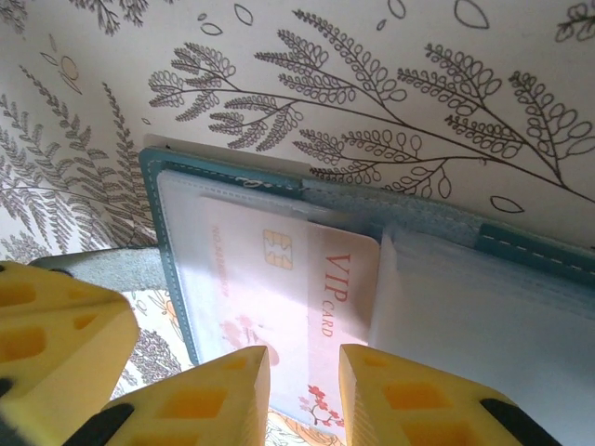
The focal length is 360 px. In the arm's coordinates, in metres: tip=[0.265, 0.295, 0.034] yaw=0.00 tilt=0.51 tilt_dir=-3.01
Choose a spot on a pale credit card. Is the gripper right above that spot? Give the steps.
Pale credit card: pixel (294, 281)
Where the gripper would land: (328, 324)
Error right in the picture ≈ -0.011 m
Error up in the picture ≈ 0.012 m
Picture right, in the arm's axes = (cos(yaw), sin(yaw)) = (cos(0.00), sin(0.00)) = (1.000, 0.000)
Picture up, in the arm's axes = (-sin(yaw), cos(yaw)) = (0.000, 1.000)
Move = error right · picture right + error up · picture up = -0.011 · (1.000, 0.000) + 0.012 · (0.000, 1.000) = (-0.011, 0.012) m
New position = tip + move = (0.265, 0.295) + (-0.011, 0.012) = (0.254, 0.307) m
Length of the move = √((-0.011)² + 0.012²) = 0.016 m
Lined up (within 0.02 m)? 0.016 < 0.02, so yes
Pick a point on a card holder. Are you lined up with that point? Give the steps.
Card holder: pixel (484, 301)
Where the gripper would land: (328, 324)
Error right in the picture ≈ 0.036 m
Error up in the picture ≈ 0.025 m
Picture right, in the arm's axes = (cos(yaw), sin(yaw)) = (cos(0.00), sin(0.00)) = (1.000, 0.000)
Picture up, in the arm's axes = (-sin(yaw), cos(yaw)) = (0.000, 1.000)
Move = error right · picture right + error up · picture up = 0.036 · (1.000, 0.000) + 0.025 · (0.000, 1.000) = (0.036, 0.025) m
New position = tip + move = (0.265, 0.295) + (0.036, 0.025) = (0.301, 0.320) m
Length of the move = √(0.036² + 0.025²) = 0.044 m
Lined up (within 0.02 m)? 0.044 ≥ 0.02, so no
